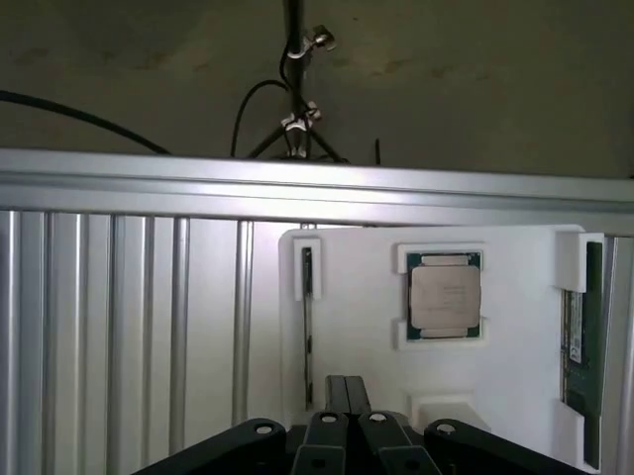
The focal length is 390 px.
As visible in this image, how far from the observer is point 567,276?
0.774 feet

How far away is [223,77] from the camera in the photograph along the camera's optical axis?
1.091 m

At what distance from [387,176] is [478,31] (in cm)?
114.3

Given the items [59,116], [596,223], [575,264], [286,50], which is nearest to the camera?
[575,264]

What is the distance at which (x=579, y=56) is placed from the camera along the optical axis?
1.154 meters

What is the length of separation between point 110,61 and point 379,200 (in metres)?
1.134

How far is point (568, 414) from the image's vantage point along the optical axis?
23.8cm

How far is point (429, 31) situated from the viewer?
1124mm

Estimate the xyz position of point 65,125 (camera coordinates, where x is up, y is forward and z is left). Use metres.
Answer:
(0.323, 1.065, 0.691)

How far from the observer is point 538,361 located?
25.0 centimetres

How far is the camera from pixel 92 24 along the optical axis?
1.074 meters

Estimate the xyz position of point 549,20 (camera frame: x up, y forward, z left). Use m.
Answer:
(0.662, 1.150, -0.695)

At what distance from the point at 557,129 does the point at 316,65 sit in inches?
28.84

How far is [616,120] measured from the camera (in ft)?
3.792

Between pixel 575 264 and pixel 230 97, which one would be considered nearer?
pixel 575 264

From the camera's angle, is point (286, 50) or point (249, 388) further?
point (286, 50)

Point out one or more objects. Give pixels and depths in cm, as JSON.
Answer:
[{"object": "white tray", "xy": [362, 298], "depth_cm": 24.3}, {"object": "processor", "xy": [445, 298], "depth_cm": 23.1}, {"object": "ram", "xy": [577, 337], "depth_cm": 23.7}]

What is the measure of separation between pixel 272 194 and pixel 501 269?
153 mm
